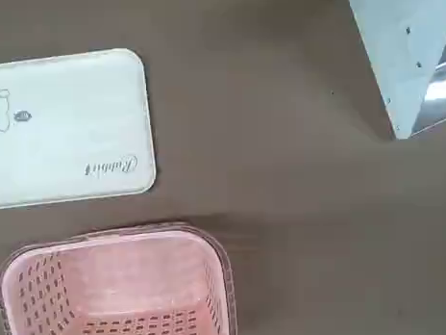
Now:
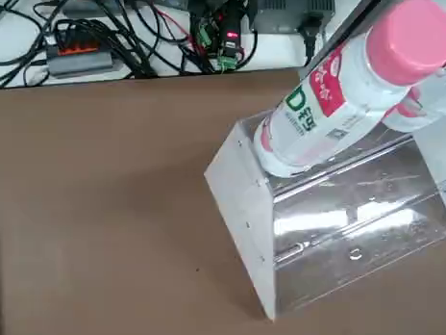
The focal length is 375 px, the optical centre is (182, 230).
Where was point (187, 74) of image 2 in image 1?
out of view
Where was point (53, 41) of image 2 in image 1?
out of view
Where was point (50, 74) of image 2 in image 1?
out of view
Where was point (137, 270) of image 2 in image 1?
[276, 93]
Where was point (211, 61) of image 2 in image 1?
out of view
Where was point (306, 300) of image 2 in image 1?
[436, 121]
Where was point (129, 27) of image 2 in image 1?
out of view
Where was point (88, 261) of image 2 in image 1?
[230, 86]
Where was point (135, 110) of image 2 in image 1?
out of view
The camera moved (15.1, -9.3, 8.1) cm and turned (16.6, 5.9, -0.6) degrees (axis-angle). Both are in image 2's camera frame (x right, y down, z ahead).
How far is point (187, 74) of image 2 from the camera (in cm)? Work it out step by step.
In image 1: out of view, so can't triangulate
Depth by eye ≈ 58.6 cm
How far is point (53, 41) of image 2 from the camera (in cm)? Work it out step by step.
In image 1: out of view, so can't triangulate
Depth by eye ≈ 54.5 cm
